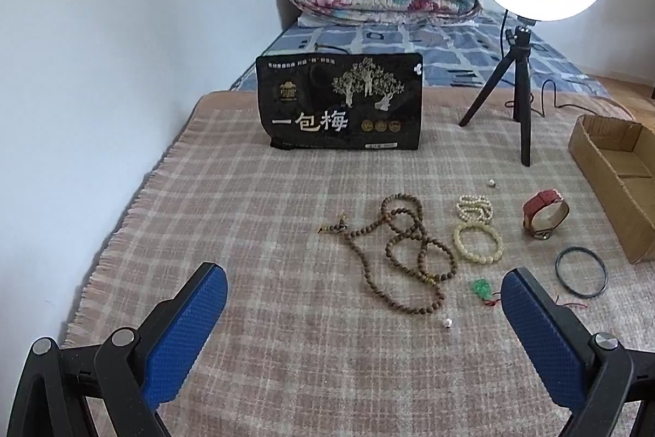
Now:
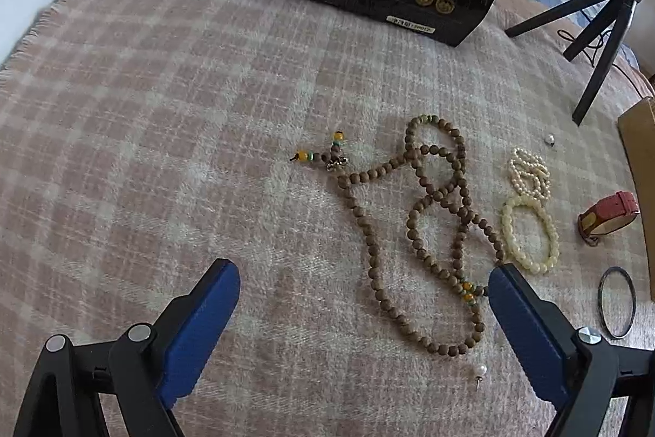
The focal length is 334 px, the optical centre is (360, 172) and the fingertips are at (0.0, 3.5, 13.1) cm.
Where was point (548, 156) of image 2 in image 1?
[492, 194]
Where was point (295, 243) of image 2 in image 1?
[324, 268]
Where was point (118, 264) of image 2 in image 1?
[230, 291]
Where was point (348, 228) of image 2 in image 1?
[353, 258]
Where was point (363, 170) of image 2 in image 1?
[358, 230]
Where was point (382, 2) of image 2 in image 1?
[358, 137]
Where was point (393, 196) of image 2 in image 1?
[377, 240]
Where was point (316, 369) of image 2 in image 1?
[340, 328]
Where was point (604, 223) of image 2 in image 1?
[535, 218]
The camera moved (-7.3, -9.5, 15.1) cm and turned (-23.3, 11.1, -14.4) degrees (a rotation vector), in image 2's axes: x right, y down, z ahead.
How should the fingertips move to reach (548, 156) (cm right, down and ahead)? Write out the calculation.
In image 1: (492, 194)
Lens distortion: too large to triangulate
Depth by eye ≈ 27.1 cm
Right of the camera ≈ 17.3 cm
Down from the camera ≈ -1.4 cm
From the fingertips = (right, down, depth) - fingertips = (17.3, -1.4, 27.1) - (0.0, 3.5, 13.1) = (17.3, -4.9, 14.0) cm
Would closing now pinch that exact spot? no
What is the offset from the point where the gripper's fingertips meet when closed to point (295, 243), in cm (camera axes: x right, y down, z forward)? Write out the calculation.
In image 1: (324, 268)
Lens distortion: small
Without the rotation = (324, 268) rotated by (23.3, -11.1, 14.4) degrees = (252, 111)
Shift in y = 111 - 243 = -132 px
Pixels from centre = 111 - 172 = -61 px
Depth = (focal length × move down - pixels from centre × move ahead) / shift = (334 × (-9.5) - (-61) × 15.1) / (-132) = (-3173 - (-921.1)) / (-132) = -2251.9 / (-132) = 17.1 cm
Right of the camera = (x - centre x) × depth / focal length = (295 - 360) × 17.1 / 334 = -3.3 cm
Down from the camera = (y - centre y) × depth / focal length = (243 - 172) × 17.1 / 334 = 3.6 cm
From the fingertips = (right, down, depth) - fingertips = (-3.3, 3.6, 17.1) - (0.0, 3.5, 13.1) = (-3.3, 0.1, 4.0) cm
Would closing now pinch that exact spot? no
